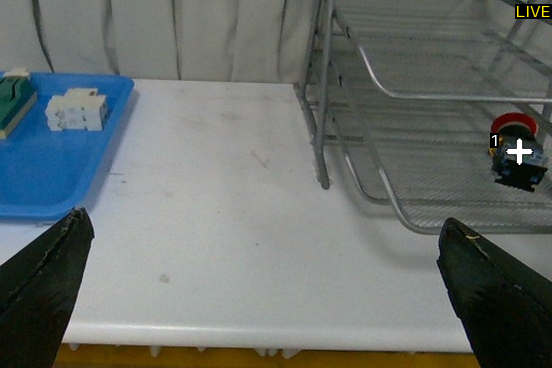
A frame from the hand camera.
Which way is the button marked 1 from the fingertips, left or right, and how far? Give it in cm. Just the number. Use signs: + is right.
+25.5
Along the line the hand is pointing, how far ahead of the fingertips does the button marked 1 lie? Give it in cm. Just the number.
23.4
